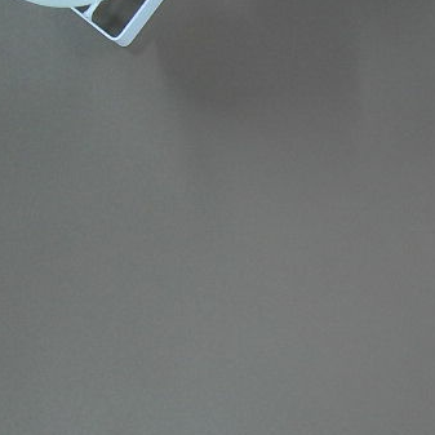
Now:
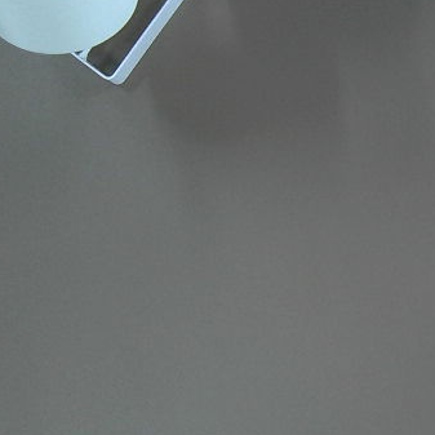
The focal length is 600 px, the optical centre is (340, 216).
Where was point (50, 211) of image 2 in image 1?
[51, 176]
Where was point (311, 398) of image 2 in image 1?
[317, 377]
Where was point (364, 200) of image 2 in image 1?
[378, 175]
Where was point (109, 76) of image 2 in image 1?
[114, 37]
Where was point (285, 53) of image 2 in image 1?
[300, 19]
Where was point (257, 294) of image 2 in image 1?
[264, 269]
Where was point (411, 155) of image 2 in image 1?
[427, 129]
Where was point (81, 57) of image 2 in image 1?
[86, 16]
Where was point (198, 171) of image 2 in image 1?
[205, 139]
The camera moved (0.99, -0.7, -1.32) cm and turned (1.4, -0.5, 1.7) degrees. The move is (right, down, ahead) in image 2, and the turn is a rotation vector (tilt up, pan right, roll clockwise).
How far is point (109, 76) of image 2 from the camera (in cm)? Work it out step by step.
Same point in image 1: (114, 37)
Lens distortion: small
Corrected for the turn = (114, 37) rotated by (-1.4, 0.5, -1.7) degrees = (117, 60)
Parallax in y = 60 - 76 = -16 px
Pixels from centre = 60 - 216 = -156 px
Depth = (focal length * move down - pixels from centre * move ahead) / parallax = (600 * (-0.7) - (-156) * (-1.32)) / (-16) = (-420 - 205.92) / (-16) = -625.92 / (-16) = 39.1 cm
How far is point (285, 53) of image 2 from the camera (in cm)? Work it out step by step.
Same point in image 1: (300, 19)
Lens distortion: small
Corrected for the turn = (300, 19) rotated by (-1.4, 0.5, -1.7) degrees = (300, 36)
Parallax in y = 36 - 53 = -17 px
Pixels from centre = 36 - 216 = -180 px
Depth = (focal length * move down - pixels from centre * move ahead) / parallax = (600 * (-0.7) - (-180) * (-1.32)) / (-17) = (-420 - 237.6) / (-17) = -657.6 / (-17) = 38.7 cm
